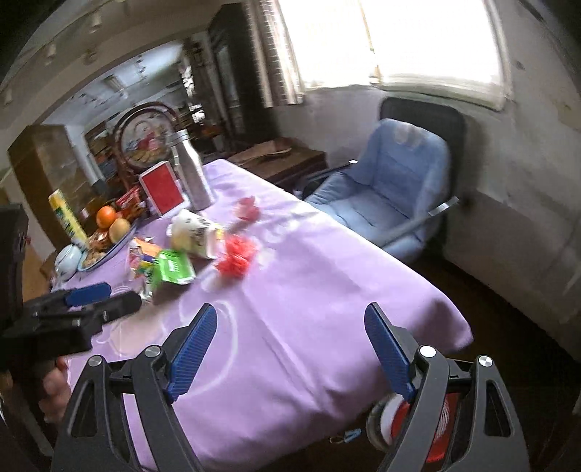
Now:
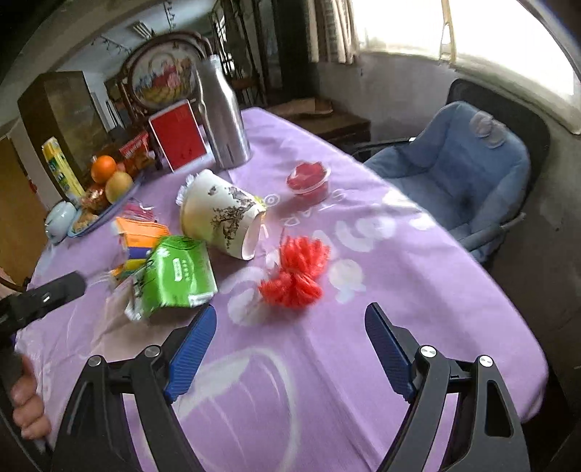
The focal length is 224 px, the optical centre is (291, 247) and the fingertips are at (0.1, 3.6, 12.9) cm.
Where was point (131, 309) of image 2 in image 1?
[143, 294]
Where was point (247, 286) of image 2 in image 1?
[212, 271]
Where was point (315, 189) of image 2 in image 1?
[250, 213]
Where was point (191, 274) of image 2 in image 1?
[179, 268]
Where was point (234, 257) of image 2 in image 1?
[205, 258]
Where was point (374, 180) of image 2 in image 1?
[291, 200]
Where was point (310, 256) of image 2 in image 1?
[240, 245]
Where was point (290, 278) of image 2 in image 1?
[230, 258]
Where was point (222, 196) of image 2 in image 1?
[194, 222]
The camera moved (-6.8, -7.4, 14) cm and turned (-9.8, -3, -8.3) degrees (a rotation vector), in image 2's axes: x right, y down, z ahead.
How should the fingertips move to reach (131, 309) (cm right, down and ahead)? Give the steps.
Same point in image 1: (143, 294)
Lens distortion: too large to triangulate
Depth ~ 17.6 cm
Right of the camera ~ -16.1 cm
Down from the camera ~ 6.3 cm
Offset = (right, down, depth) - fingertips = (-16.1, 6.3, 17.6) - (0.1, 3.6, 12.9) = (-16.2, 2.7, 4.7) cm
Would the fingertips close on that exact spot? no
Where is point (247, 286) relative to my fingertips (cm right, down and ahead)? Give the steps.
Same point in image 1: (212, 271)
Lens distortion: small
Without the rotation = (212, 271) rotated by (9.8, 3, 8.3) degrees = (225, 222)
Shift in y = 222 - 286 = -64 px
Pixels from centre = 222 - 247 = -25 px
Depth = (focal length * move down - pixels from centre * move ahead) / shift = (224 * (-7.4) - (-25) * 14) / (-64) = (-1657.6 - (-350)) / (-64) = -1307.6 / (-64) = 20.4 cm
Right of the camera = (x - centre x) * depth / focal length = (247 - 291) * 20.4 / 224 = -4.0 cm
Down from the camera = (y - centre y) * depth / focal length = (286 - 247) * 20.4 / 224 = 3.6 cm
Offset = (right, down, depth) - fingertips = (-4.0, 3.6, 20.4) - (0.1, 3.6, 12.9) = (-4.1, 0.0, 7.5) cm
Would the fingertips close on that exact spot? no
